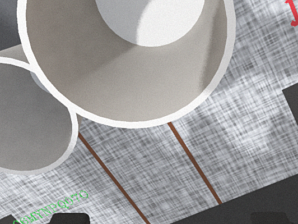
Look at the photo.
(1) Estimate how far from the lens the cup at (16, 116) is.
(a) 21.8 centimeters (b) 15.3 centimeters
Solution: (a) 21.8 centimeters
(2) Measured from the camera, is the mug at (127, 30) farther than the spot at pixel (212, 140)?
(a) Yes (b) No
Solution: (b) No
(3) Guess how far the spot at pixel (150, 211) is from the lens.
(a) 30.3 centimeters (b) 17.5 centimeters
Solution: (a) 30.3 centimeters
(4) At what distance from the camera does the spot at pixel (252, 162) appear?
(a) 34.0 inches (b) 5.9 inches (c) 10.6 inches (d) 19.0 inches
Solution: (c) 10.6 inches
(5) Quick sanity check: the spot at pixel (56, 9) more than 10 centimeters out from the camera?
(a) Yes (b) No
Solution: (a) Yes
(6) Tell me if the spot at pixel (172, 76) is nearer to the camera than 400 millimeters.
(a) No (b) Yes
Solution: (b) Yes
